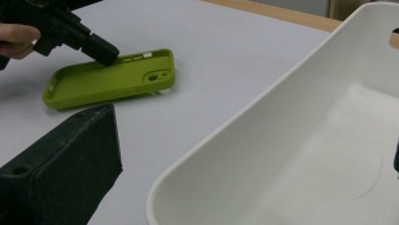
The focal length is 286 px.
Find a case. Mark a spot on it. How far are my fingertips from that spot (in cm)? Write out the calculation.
Where the fingertips would meet: pixel (252, 111), depth: about 11.2 cm
Case: pixel (111, 77), depth: about 35.6 cm
Forward = object depth - fingertip depth = 35.6 - 11.2 = 24.4 cm
Right of the fingertips: about -15.8 cm
Down from the fingertips: about -2.8 cm
Straight-line distance = sqrt(forward^2 + right^2 + down^2) = sqrt(24.4^2 + (-15.8)^2 + (-2.8)^2) = 29.2 cm
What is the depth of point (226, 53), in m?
0.41
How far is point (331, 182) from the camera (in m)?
0.22
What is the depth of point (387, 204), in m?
0.20
